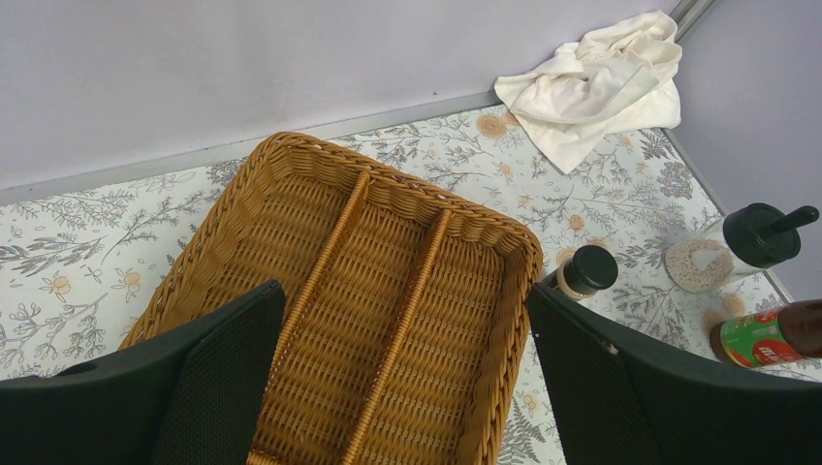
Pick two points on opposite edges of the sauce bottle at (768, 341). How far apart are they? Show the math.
True size ≈ 5.1 cm
Opposite edges: (764, 311), (772, 364)
Size in the image = √((772 - 764)² + (364 - 311)²) = 54 px
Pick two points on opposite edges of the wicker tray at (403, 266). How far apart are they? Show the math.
True size ≈ 29.6 cm
Opposite edges: (179, 256), (511, 395)
Size in the image = √((511 - 179)² + (395 - 256)²) = 360 px
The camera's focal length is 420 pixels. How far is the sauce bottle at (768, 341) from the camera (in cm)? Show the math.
Depth = focal length × true size / size in the image = 420 × 5.1 / 54 = 39.7 cm
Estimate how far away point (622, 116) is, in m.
0.571
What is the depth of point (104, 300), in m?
0.374
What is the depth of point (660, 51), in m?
0.565
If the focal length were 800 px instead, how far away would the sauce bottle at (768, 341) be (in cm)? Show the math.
Depth = focal length × true size / size in the image = 800 × 5.1 / 54 = 75.6 cm
